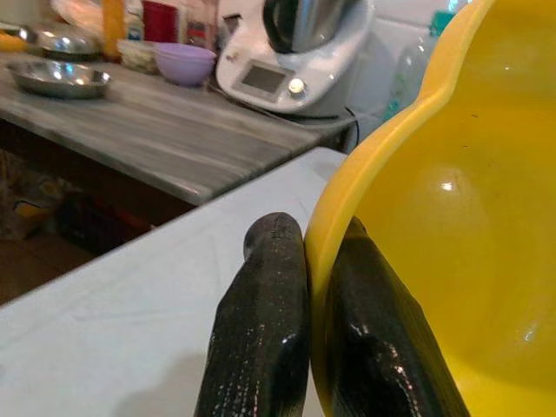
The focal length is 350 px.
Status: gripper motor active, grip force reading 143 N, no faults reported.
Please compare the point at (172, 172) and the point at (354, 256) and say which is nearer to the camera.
The point at (354, 256)
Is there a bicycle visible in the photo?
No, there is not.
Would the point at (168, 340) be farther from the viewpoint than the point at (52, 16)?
No
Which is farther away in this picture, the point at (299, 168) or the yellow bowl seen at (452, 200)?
The point at (299, 168)
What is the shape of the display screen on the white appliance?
Roughly rectangular.
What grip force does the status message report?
143 N.
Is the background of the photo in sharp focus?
The background is somewhat blurry and lacks fine detail.
